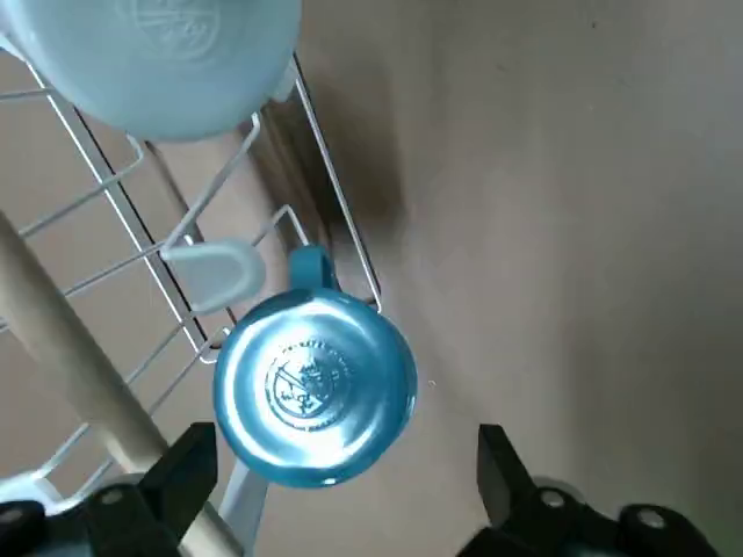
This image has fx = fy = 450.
How far should the hand move laterally to line up with the bare cup rack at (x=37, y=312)? No need to be exact. Use a full sentence.
The lateral shift required before the jaws line up with the bare cup rack is 74 mm left.
how far is the blue cup away from the gripper tips
No need to be exact. Tell me briefly.
The blue cup sits 24 mm from the gripper's fingertips.
Where along the depth axis is the bare cup rack, counting from the camera? No need to be exact. Use a full sentence.
The camera is separated from the bare cup rack by 111 mm.
